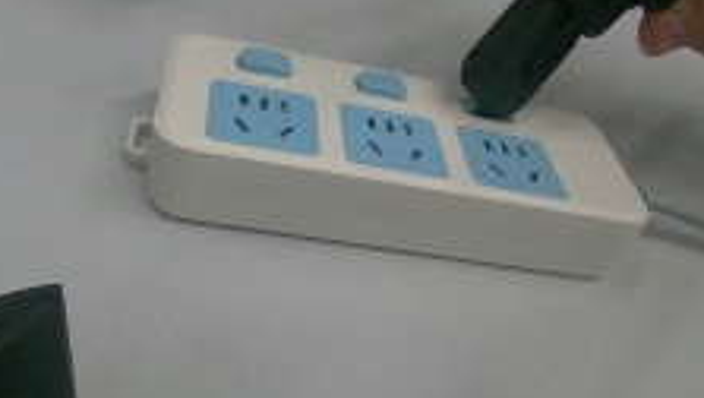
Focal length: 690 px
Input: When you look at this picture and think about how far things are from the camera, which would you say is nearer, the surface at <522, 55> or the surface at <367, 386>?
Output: the surface at <367, 386>
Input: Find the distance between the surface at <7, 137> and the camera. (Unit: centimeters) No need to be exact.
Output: roughly 22 centimetres
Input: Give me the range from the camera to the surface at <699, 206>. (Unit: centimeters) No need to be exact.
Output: roughly 31 centimetres
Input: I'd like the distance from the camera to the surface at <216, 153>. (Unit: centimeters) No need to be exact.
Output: roughly 20 centimetres
